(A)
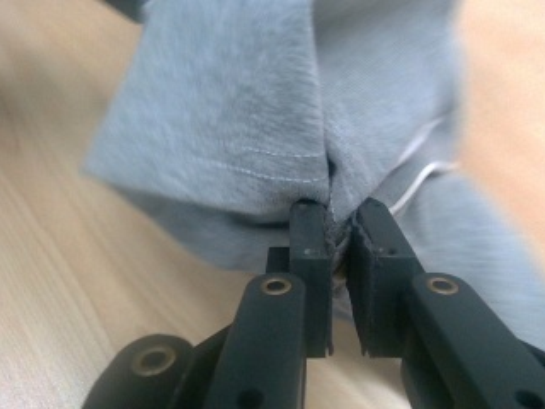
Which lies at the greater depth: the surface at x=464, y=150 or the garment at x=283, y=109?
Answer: The more distant is the surface at x=464, y=150.
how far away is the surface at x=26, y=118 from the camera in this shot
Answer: 23.3 centimeters from the camera.
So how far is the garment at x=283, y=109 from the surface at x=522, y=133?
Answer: About 16.8 centimeters, straight-line.
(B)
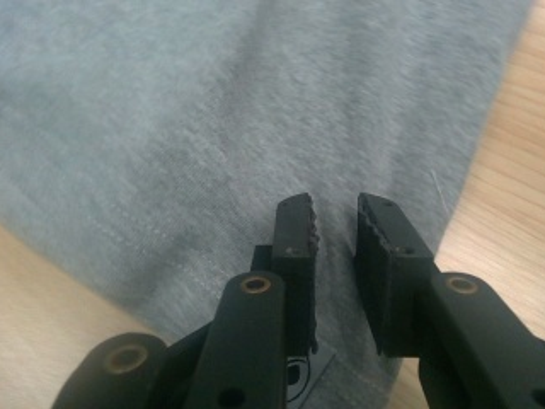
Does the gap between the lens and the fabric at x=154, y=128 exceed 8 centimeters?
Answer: Yes
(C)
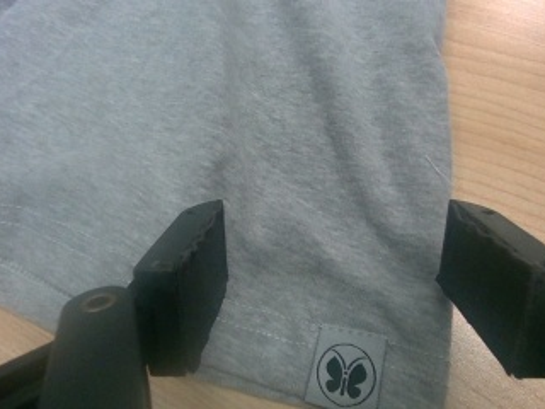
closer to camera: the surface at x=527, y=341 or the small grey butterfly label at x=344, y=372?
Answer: The surface at x=527, y=341 is closer to the camera.
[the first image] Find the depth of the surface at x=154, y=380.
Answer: That's 5.4 centimeters.
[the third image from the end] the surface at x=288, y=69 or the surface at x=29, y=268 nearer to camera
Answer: That's the surface at x=288, y=69.
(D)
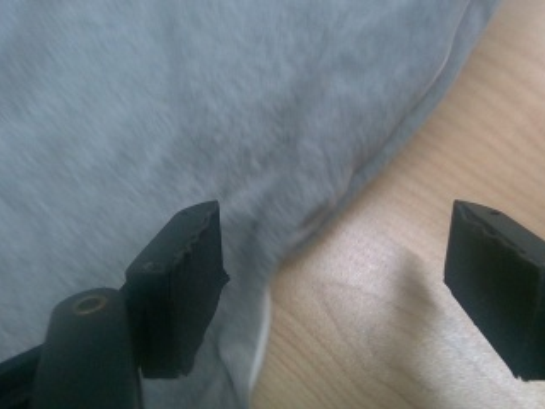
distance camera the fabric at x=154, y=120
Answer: 12.7 centimeters, roughly.
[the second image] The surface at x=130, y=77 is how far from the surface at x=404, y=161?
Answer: About 9.9 centimeters, straight-line.
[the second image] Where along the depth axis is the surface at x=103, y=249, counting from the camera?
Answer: The camera is 10.6 centimeters from the surface at x=103, y=249.
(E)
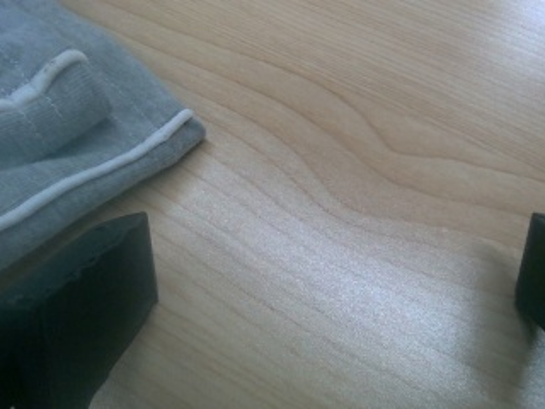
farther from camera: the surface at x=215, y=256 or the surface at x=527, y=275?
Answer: The surface at x=215, y=256 lies farther out.
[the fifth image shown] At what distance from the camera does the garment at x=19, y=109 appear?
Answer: 9.0 centimeters from the camera.
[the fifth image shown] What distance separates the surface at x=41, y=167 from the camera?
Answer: About 9.5 centimeters.
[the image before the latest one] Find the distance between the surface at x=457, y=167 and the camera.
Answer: Close to 13.0 centimeters.
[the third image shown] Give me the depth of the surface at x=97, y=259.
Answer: Looks like 11.3 centimeters.
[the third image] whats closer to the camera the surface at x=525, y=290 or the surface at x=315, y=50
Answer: Going with the surface at x=525, y=290.
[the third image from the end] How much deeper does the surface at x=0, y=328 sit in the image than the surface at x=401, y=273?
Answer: 2.7 centimeters farther.
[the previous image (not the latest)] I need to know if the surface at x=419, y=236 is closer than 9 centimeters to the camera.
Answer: No
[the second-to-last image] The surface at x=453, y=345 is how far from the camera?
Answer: That's 10.7 centimeters.
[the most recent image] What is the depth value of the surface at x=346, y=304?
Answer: Somewhere near 9.4 centimeters.
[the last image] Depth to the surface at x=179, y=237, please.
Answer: Around 10.5 centimeters.
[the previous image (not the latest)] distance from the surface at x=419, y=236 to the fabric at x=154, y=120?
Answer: I get 9.7 centimeters.
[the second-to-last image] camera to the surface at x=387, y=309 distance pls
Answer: It's roughly 11.3 centimeters from the lens.
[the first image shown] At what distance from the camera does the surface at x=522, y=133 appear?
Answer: 19.7 centimeters from the camera.
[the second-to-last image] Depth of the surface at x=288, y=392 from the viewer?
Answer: That's 10.5 centimeters.
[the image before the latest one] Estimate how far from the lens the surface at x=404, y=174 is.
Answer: I'd estimate 13.0 centimeters.
